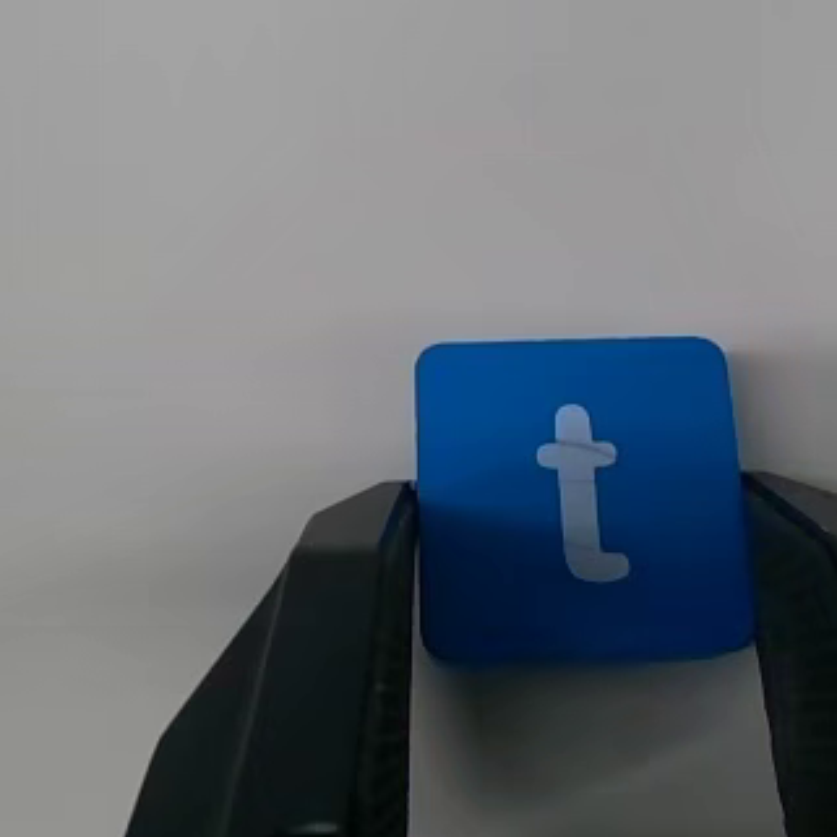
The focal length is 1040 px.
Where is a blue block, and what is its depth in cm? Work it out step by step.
Position in the image: (577, 457)
Endpoints: (421, 505), (742, 497)
Size in pixels = sqrt((742 - 421)**2 + (505 - 497)**2) = 321 px
Physical size ~ 3.0 cm
Distance from the camera = focal length * physical size / size in pixels = 1040 * 3.0 / 321 = 9.7 cm
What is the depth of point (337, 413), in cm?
12.1
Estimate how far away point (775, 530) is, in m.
0.087
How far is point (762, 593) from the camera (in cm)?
9.1
